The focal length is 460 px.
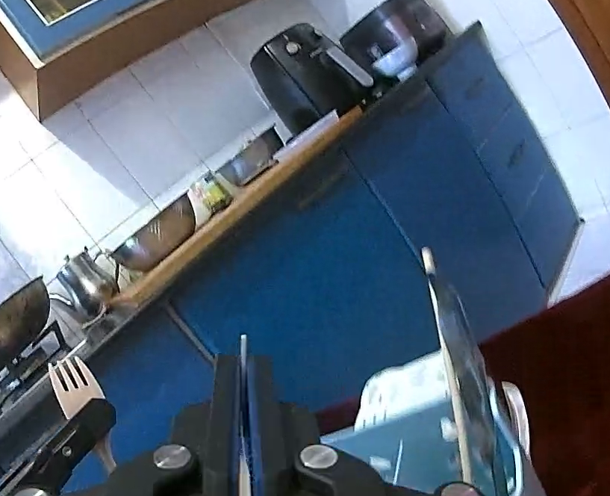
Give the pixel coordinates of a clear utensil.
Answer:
[461,352]

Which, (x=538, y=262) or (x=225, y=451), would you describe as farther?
(x=538, y=262)

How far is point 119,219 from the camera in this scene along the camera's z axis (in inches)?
46.18

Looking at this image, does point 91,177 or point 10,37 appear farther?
point 91,177

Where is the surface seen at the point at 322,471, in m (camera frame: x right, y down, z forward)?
(0.004, 0.040, 0.075)

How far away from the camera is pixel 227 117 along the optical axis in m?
1.39

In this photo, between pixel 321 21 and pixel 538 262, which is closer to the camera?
pixel 538 262

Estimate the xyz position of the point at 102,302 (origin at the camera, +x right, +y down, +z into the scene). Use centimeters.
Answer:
(-47.7, 13.2, 100.7)

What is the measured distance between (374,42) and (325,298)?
0.86 metres

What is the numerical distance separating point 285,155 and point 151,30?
57.9 cm

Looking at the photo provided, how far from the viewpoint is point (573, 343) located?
0.37 metres

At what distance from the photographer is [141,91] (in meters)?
1.26

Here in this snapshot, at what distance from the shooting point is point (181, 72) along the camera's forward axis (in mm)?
1331

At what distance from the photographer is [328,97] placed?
117.4 centimetres

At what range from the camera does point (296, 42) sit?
3.789 ft

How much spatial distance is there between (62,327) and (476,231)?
109.6 centimetres

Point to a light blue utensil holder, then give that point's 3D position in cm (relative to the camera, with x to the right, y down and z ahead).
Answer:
[408, 431], at (6.3, 10.5, 24.8)

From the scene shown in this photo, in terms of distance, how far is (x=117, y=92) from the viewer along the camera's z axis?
47.92 inches

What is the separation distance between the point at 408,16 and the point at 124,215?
1.01 m

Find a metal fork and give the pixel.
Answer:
(243, 356)
